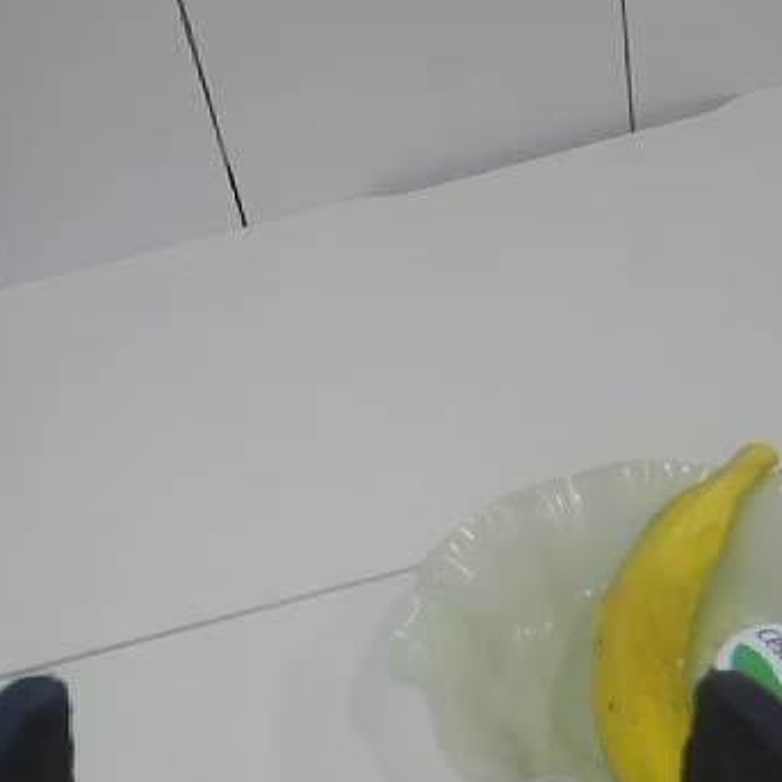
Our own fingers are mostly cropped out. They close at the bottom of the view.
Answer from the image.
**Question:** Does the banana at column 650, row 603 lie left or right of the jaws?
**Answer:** right

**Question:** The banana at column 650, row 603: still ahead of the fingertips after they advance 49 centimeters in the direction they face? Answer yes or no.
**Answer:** no

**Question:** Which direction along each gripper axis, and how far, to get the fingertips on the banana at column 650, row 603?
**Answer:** 12.4 centimeters right; 16.1 centimeters down; 33.2 centimeters forward

